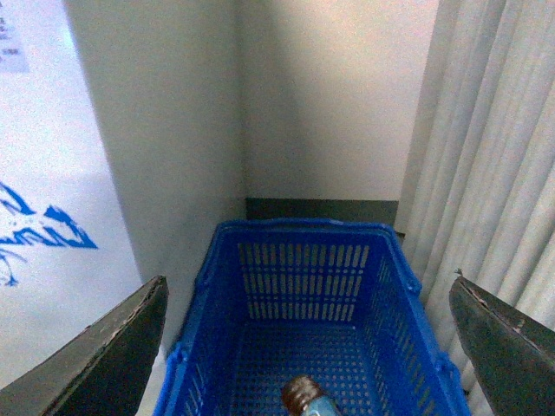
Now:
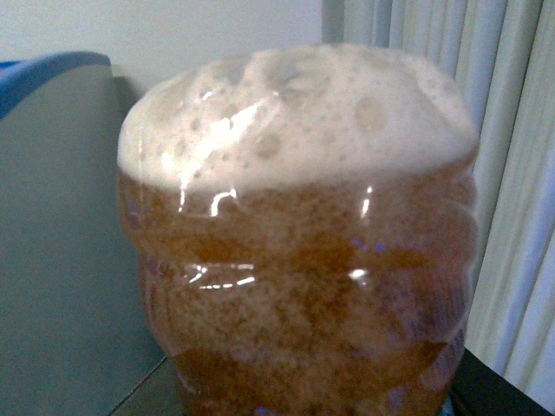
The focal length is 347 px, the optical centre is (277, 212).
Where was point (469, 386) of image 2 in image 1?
on the gripper
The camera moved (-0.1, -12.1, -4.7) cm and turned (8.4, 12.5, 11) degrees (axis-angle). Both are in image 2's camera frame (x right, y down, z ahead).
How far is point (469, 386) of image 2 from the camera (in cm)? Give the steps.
Match in image 1: it moves with the camera, so can't triangulate
Estimated depth ≈ 6.8 cm
